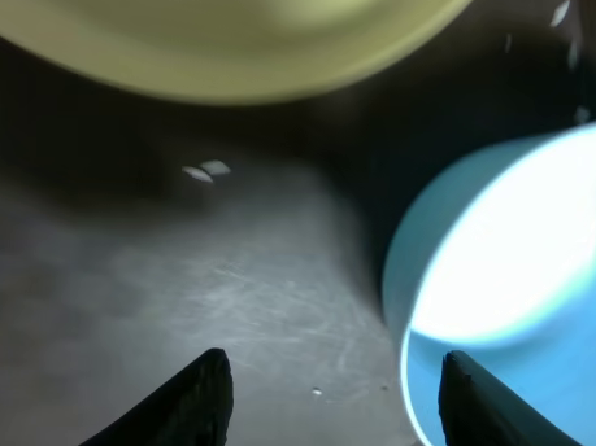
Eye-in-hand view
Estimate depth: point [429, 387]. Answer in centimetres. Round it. Roughly 14 centimetres
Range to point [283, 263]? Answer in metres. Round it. Roughly 0.15 metres
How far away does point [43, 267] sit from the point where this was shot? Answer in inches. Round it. Roughly 5 inches
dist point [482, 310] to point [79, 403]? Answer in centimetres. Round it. Roughly 15 centimetres
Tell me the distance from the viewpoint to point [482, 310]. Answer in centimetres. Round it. Roughly 17 centimetres
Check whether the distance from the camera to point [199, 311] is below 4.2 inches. Nope
